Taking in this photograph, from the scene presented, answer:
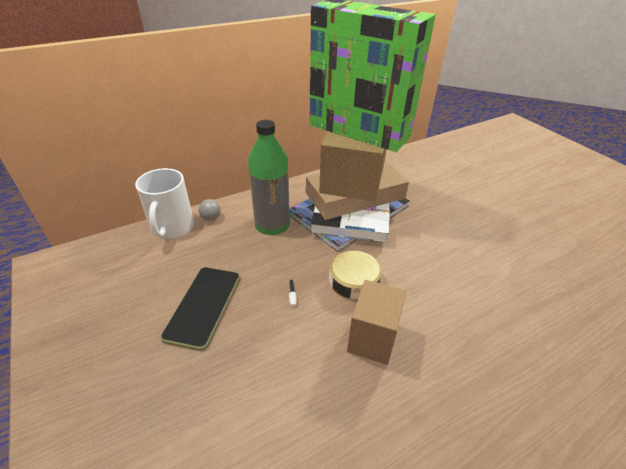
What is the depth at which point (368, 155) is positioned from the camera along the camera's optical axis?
64.3 cm

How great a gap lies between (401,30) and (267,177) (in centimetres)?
29.6

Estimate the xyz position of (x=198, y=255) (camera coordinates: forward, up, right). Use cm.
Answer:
(70.0, -3.9, -20.6)

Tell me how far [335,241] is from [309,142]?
65.0 cm

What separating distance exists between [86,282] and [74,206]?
473 mm

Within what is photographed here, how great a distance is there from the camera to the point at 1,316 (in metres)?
1.557

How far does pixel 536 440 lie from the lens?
0.474 meters

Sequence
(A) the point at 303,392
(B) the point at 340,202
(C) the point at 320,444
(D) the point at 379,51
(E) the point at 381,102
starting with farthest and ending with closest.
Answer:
1. (B) the point at 340,202
2. (E) the point at 381,102
3. (D) the point at 379,51
4. (A) the point at 303,392
5. (C) the point at 320,444

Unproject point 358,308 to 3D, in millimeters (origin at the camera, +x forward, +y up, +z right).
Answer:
(516, -98, 61)

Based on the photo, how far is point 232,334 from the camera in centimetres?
57.8

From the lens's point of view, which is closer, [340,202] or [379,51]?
[379,51]

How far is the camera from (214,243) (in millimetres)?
725

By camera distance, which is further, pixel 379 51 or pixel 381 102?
pixel 381 102

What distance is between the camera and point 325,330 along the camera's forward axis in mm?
587

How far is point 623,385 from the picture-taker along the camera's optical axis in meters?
0.528

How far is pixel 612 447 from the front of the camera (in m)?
0.469

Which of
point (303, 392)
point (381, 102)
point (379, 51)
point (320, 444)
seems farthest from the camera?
point (381, 102)

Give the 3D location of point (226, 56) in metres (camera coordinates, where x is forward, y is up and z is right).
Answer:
(0.987, 0.451, -0.219)

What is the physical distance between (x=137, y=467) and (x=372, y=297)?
34.4 centimetres

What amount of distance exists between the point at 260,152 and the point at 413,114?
0.259 m

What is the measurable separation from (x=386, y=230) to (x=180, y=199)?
0.376 meters

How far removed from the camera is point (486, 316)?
0.611 metres
